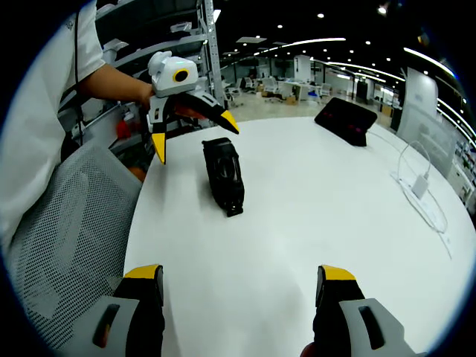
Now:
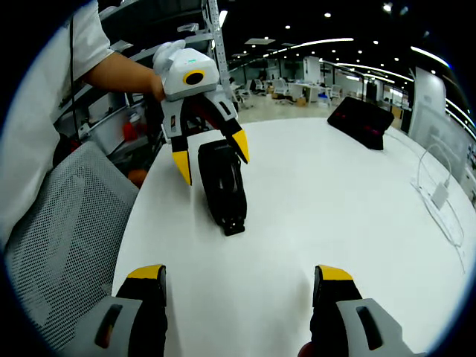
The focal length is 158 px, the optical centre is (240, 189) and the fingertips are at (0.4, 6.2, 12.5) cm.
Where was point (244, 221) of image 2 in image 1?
[242, 205]
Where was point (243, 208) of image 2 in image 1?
[241, 194]
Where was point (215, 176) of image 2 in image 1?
[218, 167]
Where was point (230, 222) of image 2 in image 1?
[231, 205]
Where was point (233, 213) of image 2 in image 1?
[233, 197]
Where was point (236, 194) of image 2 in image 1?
[235, 182]
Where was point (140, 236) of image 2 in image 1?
[147, 227]
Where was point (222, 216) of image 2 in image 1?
[224, 200]
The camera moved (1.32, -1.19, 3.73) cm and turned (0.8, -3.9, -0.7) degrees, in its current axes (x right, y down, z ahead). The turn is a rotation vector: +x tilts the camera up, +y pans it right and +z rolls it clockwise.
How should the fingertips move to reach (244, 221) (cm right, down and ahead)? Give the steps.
Match in image 1: (242, 205)
Lens distortion: small
Without the rotation = (242, 205) rotated by (-0.8, 3.9, 0.7) degrees = (253, 207)
Shift in y = 207 - 221 = -14 px
Pixels from centre = 207 - 189 = 18 px
Depth = (focal length × move down - pixels from centre × move ahead) / shift = (158 × (-1.19) - 18 × 3.73) / (-14) = (-188.02 - 67.14) / (-14) = -255.16 / (-14) = 18.2 cm
Right of the camera = (x - centre x) × depth / focal length = (244 - 240) × 18.2 / 158 = 0.5 cm
Down from the camera = (y - centre y) × depth / focal length = (221 - 189) × 18.2 / 158 = 3.7 cm
Offset = (right, down, depth) - fingertips = (0.5, 3.7, 18.2) - (0.4, 6.2, 12.5) = (0.1, -2.5, 5.7) cm
Between the fingers? no
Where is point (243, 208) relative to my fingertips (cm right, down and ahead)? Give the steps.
Match in image 1: (241, 194)
Lens distortion: small
Without the rotation = (241, 194) rotated by (-0.8, 3.9, 0.7) degrees = (252, 196)
Shift in y = 196 - 208 = -12 px
Pixels from centre = 196 - 189 = 7 px
Depth = (focal length × move down - pixels from centre × move ahead) / shift = (158 × (-1.19) - 7 × 3.73) / (-12) = (-188.02 - 26.11) / (-12) = -214.13 / (-12) = 17.8 cm
Right of the camera = (x - centre x) × depth / focal length = (243 - 240) × 17.8 / 158 = 0.3 cm
Down from the camera = (y - centre y) × depth / focal length = (208 - 189) × 17.8 / 158 = 2.1 cm
Offset = (right, down, depth) - fingertips = (0.3, 2.1, 17.8) - (0.4, 6.2, 12.5) = (-0.1, -4.1, 5.3) cm
Between the fingers? no
